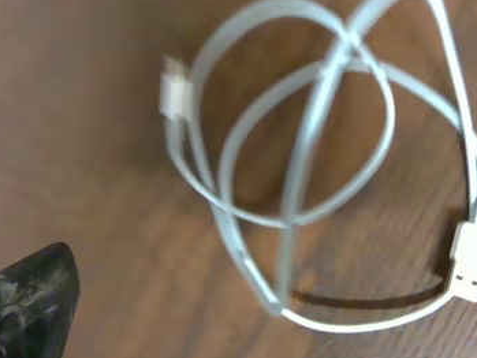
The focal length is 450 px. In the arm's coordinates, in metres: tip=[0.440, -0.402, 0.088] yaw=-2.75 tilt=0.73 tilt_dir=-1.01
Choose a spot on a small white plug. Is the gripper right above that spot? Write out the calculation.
Small white plug: pixel (474, 241)
Spot straight below the gripper: (319, 278)
Gap right in the image ~ 0.063 m
Gap up in the image ~ 0.015 m
Image right, in the arm's axes = (cos(yaw), sin(yaw)) = (cos(-2.75), sin(-2.75)) = (-0.924, -0.382)
Image up, in the arm's axes = (-sin(yaw), cos(yaw)) = (0.382, -0.924)
Move = gap right * image right + gap up * image up = 0.063 * (-0.924, -0.382) + 0.015 * (0.382, -0.924) = (-0.052, -0.038) m
Goal = tip + move = (0.440, -0.402) + (-0.052, -0.038) = (0.388, -0.440) m
Length of the move = sqrt((-0.052)**2 + (-0.038)**2) = 0.064 m
Lined up (within 0.02 m)? 0.064 >= 0.02, so no
